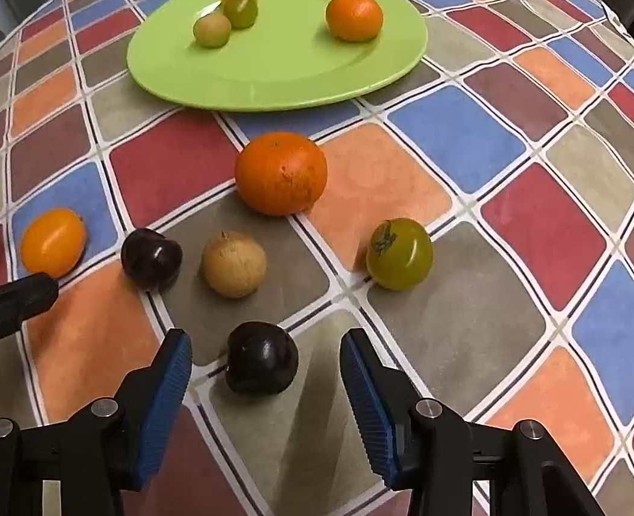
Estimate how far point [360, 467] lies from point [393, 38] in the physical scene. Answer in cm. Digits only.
24.8
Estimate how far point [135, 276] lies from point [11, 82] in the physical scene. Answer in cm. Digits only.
31.1
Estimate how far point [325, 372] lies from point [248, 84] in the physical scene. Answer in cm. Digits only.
16.5
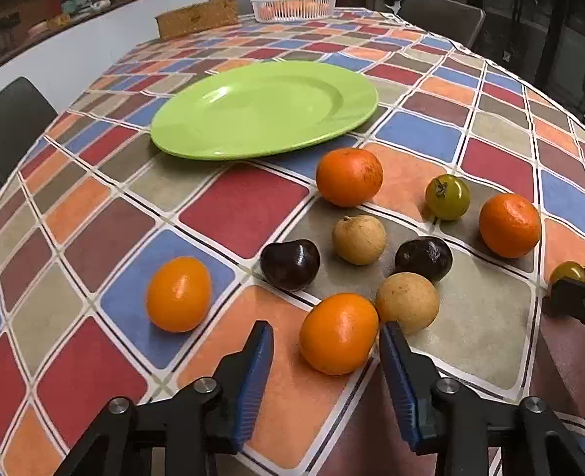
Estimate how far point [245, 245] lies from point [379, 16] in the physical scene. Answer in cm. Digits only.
94.7
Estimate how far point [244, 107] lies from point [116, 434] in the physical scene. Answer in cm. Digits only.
29.3
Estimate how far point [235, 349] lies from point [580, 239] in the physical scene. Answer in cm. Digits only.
24.9
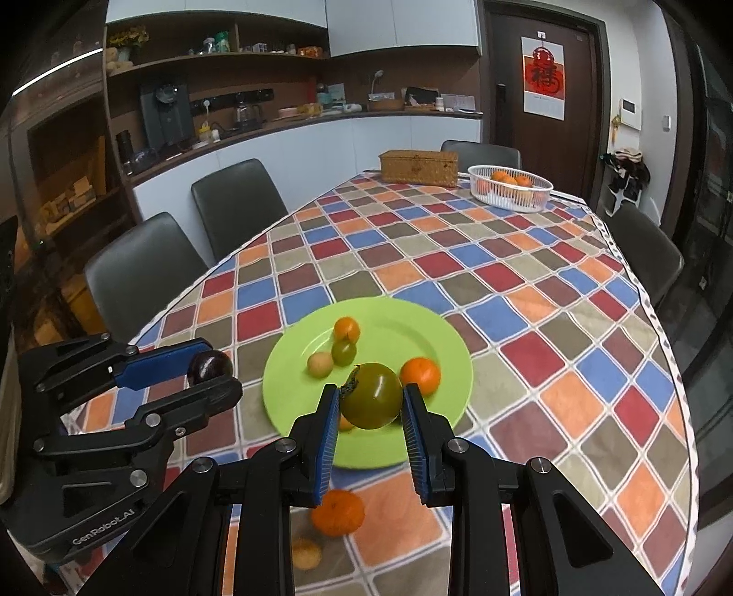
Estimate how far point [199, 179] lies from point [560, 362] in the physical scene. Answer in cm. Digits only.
117.4
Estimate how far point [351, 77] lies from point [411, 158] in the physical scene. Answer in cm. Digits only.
162.0
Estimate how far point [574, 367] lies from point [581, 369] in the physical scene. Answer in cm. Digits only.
1.0
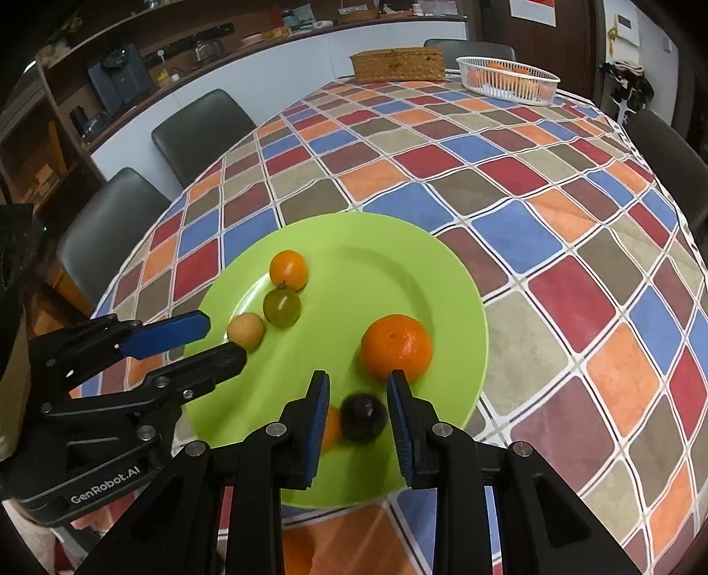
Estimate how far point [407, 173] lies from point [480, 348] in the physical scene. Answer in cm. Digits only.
21.8
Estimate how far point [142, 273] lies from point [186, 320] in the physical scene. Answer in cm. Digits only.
28.0
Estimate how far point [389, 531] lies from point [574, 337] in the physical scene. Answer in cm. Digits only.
17.5
